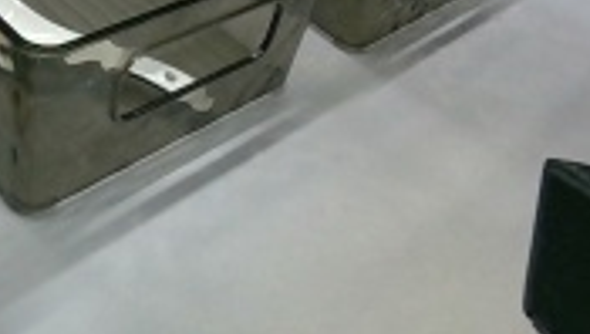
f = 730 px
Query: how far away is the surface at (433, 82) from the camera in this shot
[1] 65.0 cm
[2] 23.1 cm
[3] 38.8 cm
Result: 3
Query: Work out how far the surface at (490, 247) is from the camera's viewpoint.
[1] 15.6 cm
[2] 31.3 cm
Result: 2
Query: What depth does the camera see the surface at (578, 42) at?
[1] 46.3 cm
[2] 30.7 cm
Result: 1
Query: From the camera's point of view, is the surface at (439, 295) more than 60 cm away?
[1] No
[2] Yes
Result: 1
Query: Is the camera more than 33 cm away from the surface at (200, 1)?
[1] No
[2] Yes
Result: 1
